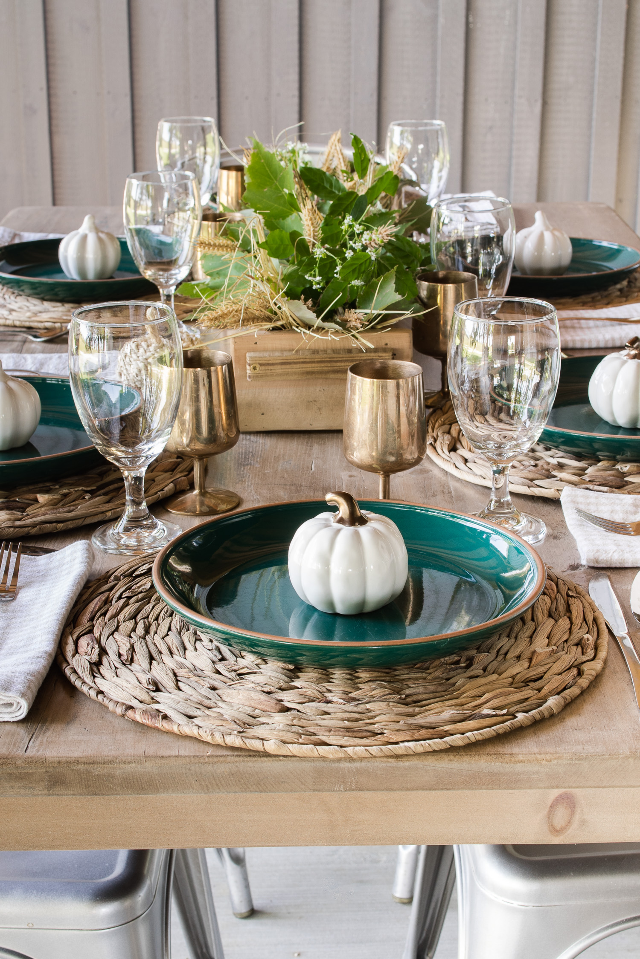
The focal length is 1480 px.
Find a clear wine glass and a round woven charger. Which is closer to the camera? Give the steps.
Clear wine glass: pixel (126, 404), depth: about 114.2 cm
Round woven charger: pixel (322, 700), depth: about 95.7 cm
Comparison: 95.7 < 114.2
Answer: round woven charger
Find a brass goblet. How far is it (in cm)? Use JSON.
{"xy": [205, 428], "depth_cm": 122.2}
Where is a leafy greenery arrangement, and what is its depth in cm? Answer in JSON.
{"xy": [313, 247], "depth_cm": 141.4}
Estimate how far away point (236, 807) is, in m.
0.939
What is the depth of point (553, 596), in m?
1.070
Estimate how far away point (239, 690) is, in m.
0.967
